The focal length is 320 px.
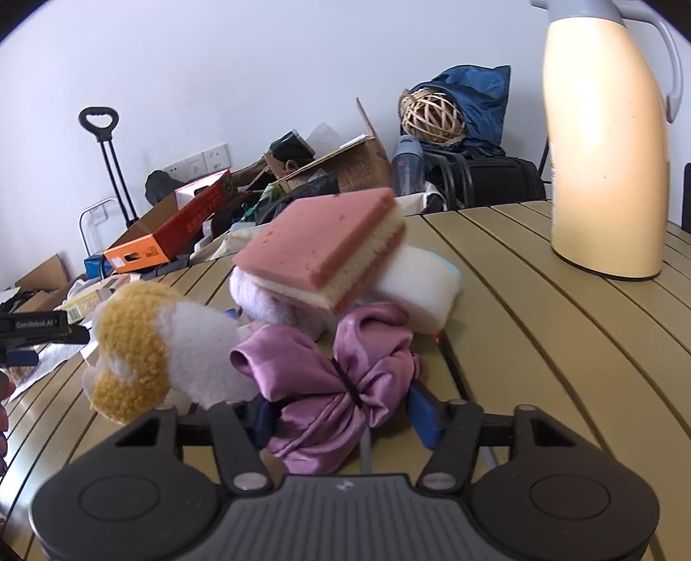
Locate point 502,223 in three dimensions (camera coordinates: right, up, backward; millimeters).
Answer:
(215, 123, -397)

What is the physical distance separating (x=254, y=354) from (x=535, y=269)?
0.273m

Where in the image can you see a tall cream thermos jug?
(605, 151)

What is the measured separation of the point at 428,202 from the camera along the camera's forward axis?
53.5 centimetres

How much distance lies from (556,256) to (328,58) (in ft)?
3.135

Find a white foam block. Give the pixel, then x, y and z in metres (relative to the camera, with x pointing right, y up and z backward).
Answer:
[417, 289], at (0.039, 0.012, -0.176)

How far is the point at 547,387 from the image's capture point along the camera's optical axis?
0.507 ft

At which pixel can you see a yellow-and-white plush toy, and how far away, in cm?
(160,350), 14.5 cm

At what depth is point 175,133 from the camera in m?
0.889

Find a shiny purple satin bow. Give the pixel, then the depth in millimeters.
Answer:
(333,380), 126 millimeters

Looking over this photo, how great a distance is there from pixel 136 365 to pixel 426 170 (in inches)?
25.32

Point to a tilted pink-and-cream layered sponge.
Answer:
[320, 246]

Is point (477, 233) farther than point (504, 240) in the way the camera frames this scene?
Yes

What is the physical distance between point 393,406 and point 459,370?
0.265ft

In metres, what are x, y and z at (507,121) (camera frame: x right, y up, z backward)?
(0.553, 0.658, -0.862)

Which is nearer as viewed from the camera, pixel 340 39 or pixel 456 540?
pixel 456 540

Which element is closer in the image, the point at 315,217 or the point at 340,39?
the point at 315,217

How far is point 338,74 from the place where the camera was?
0.825 m

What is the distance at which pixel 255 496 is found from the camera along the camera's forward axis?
0.174 feet

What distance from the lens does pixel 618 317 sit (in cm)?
18.1

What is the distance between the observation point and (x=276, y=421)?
4.69 inches

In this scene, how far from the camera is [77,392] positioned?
0.252 meters
